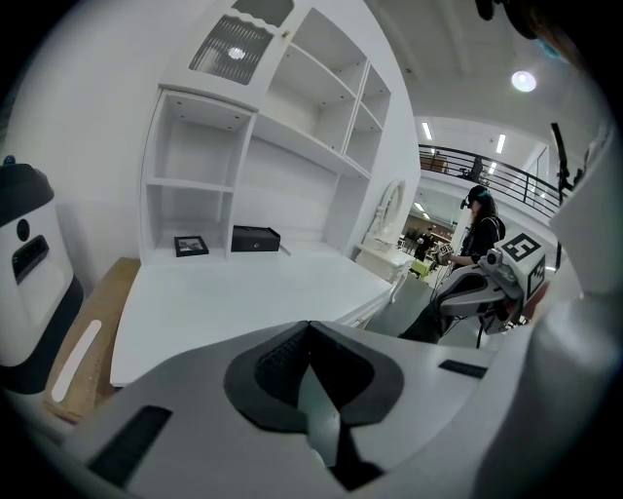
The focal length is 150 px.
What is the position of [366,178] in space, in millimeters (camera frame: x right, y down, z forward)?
(332, -423, 797)

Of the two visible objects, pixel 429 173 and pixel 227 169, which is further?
pixel 429 173

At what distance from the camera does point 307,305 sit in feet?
1.301

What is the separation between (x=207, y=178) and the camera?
0.496 metres

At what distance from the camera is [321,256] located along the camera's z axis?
2.594 ft

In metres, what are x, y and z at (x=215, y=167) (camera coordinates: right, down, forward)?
(-0.391, -0.339, 0.495)

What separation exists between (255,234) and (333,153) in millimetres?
491

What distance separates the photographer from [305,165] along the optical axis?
75.7cm

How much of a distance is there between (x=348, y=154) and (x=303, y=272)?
80.2 cm

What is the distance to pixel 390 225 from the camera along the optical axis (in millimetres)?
1735

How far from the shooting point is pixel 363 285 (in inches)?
24.24

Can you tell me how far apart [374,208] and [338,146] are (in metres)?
0.933

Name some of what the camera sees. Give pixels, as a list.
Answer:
- person (479,230)

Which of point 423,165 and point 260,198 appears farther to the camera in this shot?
point 423,165

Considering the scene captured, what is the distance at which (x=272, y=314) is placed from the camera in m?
0.330

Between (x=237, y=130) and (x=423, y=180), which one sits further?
(x=423, y=180)

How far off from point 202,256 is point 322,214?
0.766 meters

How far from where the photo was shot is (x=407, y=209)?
6.465 feet
